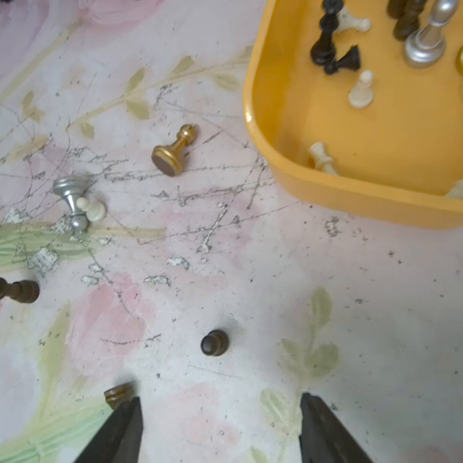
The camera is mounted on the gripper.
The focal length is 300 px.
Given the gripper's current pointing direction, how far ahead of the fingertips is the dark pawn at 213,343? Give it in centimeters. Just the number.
7.3
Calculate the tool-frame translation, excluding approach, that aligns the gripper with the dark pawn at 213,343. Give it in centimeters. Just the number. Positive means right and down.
[-0.2, 4.3]
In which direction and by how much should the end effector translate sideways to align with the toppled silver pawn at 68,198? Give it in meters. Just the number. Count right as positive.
-0.118
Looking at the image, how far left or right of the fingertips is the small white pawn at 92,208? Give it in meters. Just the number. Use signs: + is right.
-0.100
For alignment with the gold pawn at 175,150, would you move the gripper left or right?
left
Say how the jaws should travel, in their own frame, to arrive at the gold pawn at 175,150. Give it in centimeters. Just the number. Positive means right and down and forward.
[-3.2, -4.3, 17.0]
